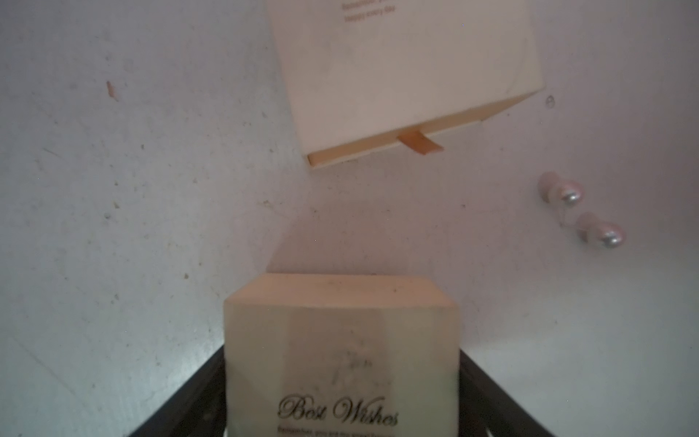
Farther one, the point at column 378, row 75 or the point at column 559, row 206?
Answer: The point at column 559, row 206.
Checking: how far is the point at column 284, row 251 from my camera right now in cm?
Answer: 12.1 cm.
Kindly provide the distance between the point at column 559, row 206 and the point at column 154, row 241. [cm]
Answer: 20.4 cm.
